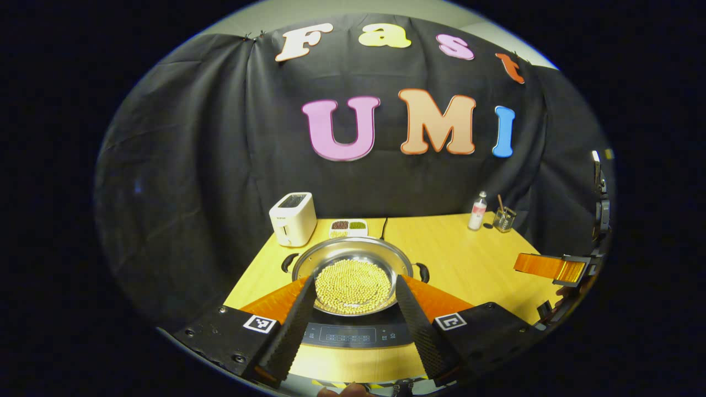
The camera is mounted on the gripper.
Determine whether the white toaster at 292,218 is located at a distance greater than 1200mm from the camera.
1) No
2) Yes
Answer: 1) No
What is the distance between the camera and the light wooden table at 463,259?
1) 131mm
2) 487mm
3) 252mm
Answer: 2) 487mm
Assess if the small white divided tray at 348,226 is at a larger distance from the camera than point 452,260.
1) No
2) Yes
Answer: 2) Yes
Can you tell how far point 232,219 is from the camera?
1) 142mm
2) 633mm
3) 385mm
4) 234mm
Answer: 2) 633mm
